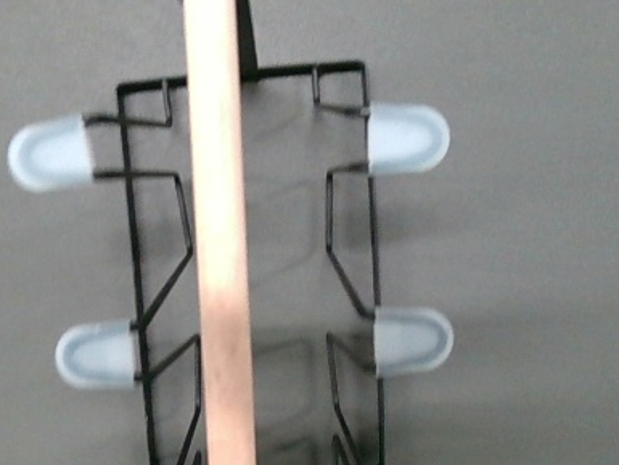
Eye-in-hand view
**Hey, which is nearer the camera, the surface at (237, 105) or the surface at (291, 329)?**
the surface at (237, 105)

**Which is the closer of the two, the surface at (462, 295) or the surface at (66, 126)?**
the surface at (66, 126)

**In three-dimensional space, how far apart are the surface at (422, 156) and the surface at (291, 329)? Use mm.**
174 mm

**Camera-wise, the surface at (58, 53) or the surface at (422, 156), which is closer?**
the surface at (422, 156)

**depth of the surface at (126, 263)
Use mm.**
335 mm

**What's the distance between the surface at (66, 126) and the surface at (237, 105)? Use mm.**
56 mm

